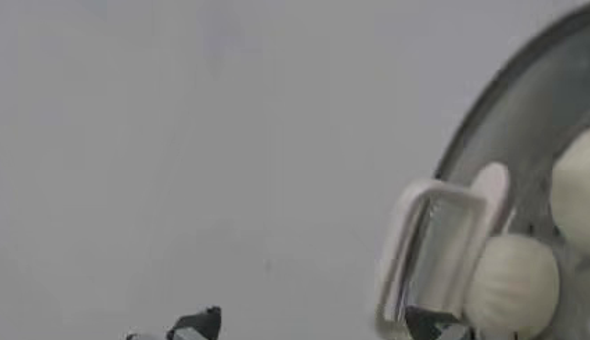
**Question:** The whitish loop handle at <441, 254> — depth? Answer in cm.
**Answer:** About 35.1 cm.

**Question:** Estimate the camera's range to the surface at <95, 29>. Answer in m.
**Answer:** Around 0.550 m.

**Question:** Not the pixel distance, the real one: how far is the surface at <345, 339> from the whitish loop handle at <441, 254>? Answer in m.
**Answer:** Approximately 0.258 m.

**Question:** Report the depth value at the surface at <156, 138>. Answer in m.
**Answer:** Close to 0.549 m.

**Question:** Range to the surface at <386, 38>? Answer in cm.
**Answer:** About 57.2 cm from the camera.

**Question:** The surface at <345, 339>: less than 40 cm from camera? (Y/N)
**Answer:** N

